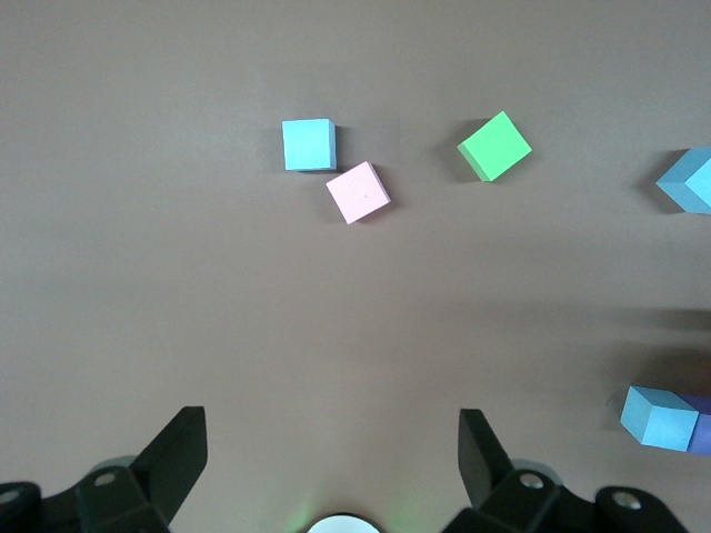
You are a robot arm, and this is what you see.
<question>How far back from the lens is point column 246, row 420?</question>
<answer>70.7 centimeters.</answer>
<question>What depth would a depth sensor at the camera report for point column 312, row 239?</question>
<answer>63.6 centimeters.</answer>
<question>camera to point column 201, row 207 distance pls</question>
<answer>64.2 centimeters.</answer>
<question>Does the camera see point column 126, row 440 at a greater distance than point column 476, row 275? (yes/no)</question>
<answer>Yes.</answer>
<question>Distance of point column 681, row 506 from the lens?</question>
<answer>66.4 centimeters.</answer>
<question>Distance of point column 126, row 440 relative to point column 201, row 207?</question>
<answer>43.3 centimeters.</answer>
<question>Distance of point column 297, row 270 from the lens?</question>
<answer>64.7 centimeters.</answer>
